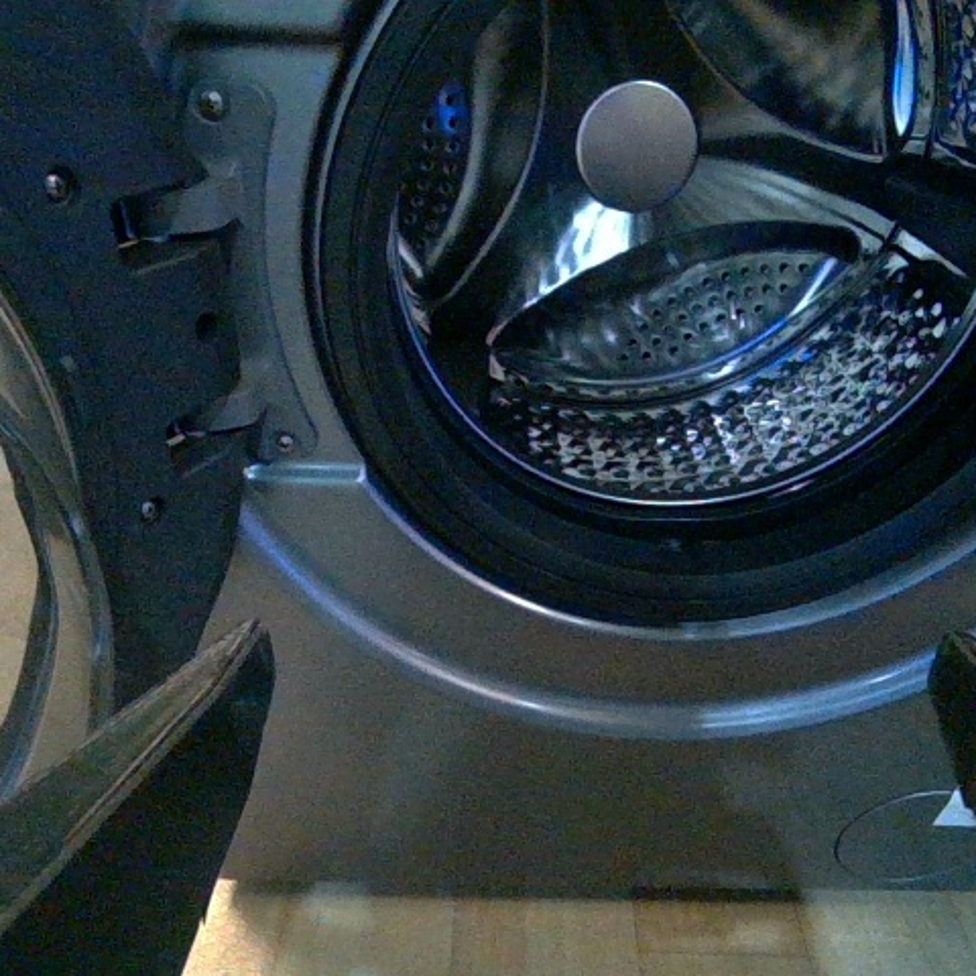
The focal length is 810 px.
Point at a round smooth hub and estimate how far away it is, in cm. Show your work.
Position in the image: (635, 147)
Edges: (638, 82), (638, 210)
Apparent size = 210 − 82 = 128 px
Actual size ≈ 10.8 cm
Distance = focal length × actual size ÷ apparent size = 810 × 10.8 ÷ 128 = 68.3 cm
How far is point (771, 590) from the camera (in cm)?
45.6
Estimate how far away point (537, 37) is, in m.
0.66
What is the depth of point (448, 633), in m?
0.45
